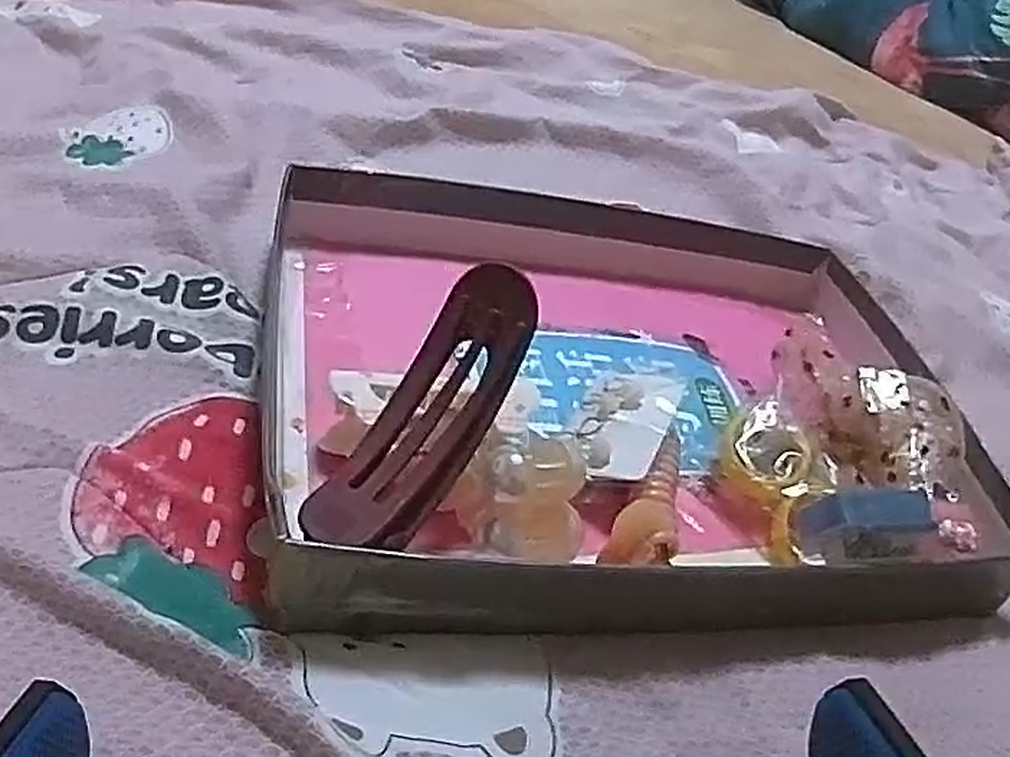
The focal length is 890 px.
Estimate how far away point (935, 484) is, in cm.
33.7
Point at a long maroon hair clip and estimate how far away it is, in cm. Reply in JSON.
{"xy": [417, 413], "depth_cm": 27.4}
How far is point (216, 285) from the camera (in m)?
0.35
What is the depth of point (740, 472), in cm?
32.2
